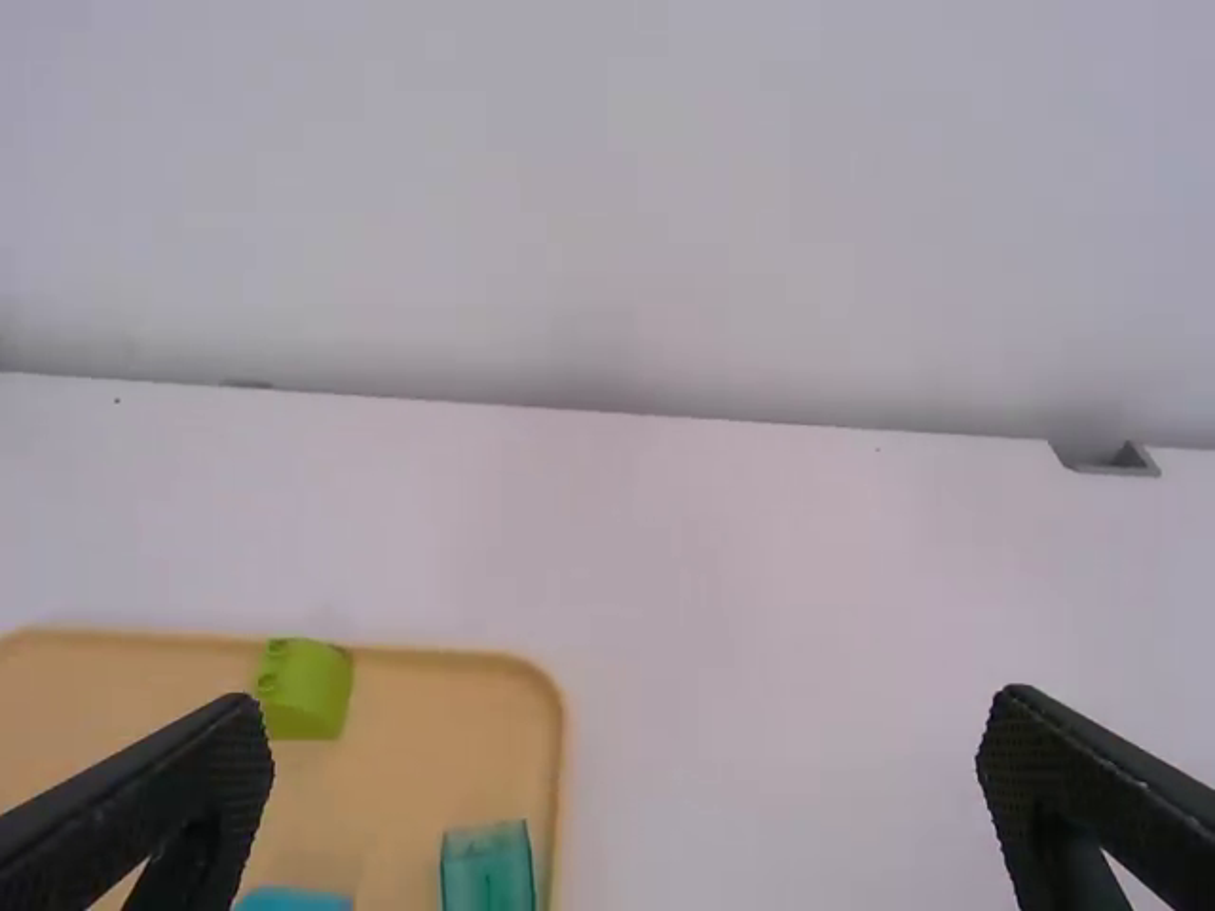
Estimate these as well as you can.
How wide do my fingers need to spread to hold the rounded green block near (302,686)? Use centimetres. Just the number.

4.2

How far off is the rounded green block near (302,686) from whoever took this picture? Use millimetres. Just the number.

309

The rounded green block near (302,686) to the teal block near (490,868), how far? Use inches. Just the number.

4.3

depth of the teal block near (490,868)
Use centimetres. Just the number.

27.6

